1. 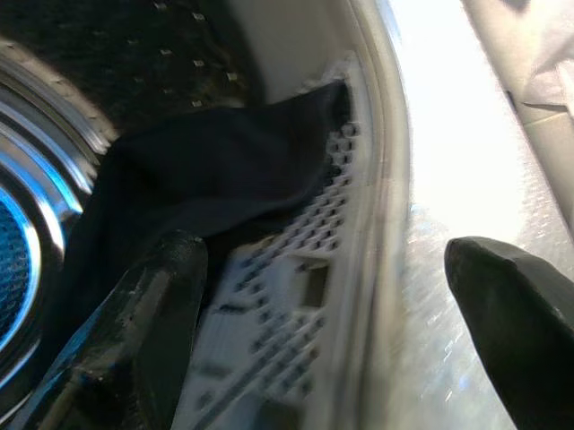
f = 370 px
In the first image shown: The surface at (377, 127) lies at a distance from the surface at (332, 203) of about 5.1 cm.
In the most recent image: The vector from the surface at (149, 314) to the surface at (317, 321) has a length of 8.5 cm.
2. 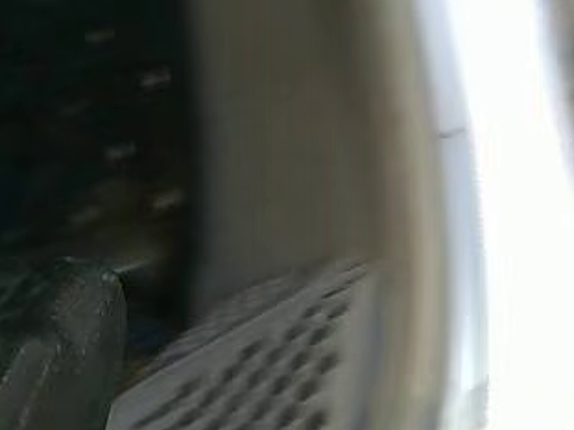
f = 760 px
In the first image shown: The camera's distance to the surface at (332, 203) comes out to 17.0 cm.
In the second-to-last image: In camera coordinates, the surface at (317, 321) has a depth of 13.8 cm.
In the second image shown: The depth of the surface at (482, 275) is 19.9 cm.
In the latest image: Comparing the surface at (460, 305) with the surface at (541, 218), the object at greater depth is the surface at (541, 218).
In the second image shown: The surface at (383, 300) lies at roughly 19.6 cm from the camera.
